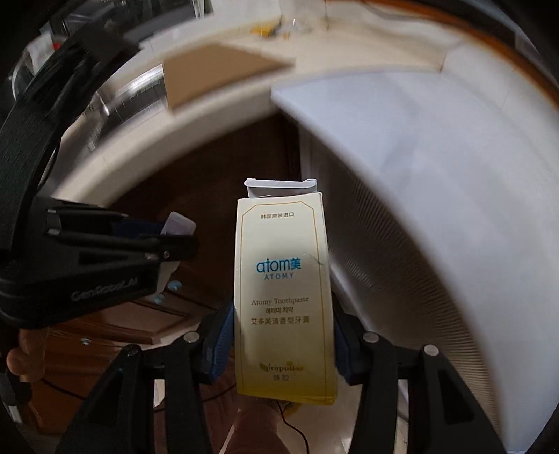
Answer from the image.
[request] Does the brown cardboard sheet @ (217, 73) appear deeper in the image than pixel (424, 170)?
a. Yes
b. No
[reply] a. Yes
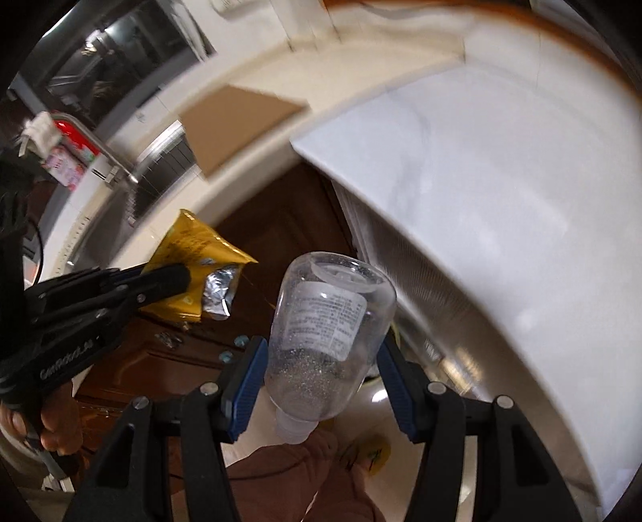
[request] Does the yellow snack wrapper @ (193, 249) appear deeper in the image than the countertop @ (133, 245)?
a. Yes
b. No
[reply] b. No
